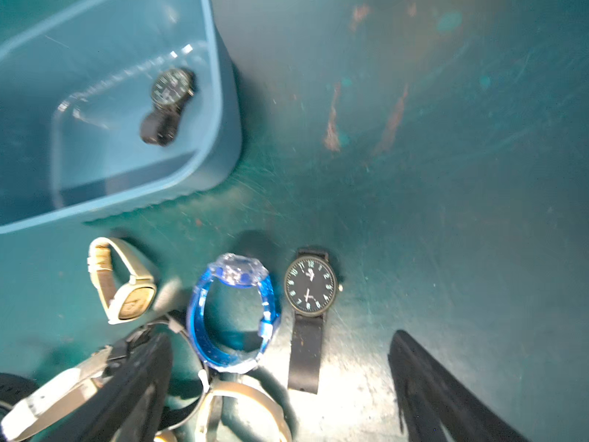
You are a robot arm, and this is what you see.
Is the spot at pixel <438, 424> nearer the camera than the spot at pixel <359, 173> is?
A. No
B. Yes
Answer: B.
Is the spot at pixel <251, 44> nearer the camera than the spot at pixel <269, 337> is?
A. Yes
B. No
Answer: B.
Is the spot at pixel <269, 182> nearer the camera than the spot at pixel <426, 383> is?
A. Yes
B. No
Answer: B.
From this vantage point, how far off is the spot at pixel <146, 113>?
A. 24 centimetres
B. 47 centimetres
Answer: A.
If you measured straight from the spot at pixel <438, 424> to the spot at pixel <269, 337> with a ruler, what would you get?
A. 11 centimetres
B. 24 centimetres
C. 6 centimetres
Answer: A.
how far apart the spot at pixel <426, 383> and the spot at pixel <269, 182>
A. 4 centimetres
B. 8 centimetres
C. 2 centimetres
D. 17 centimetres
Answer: D.
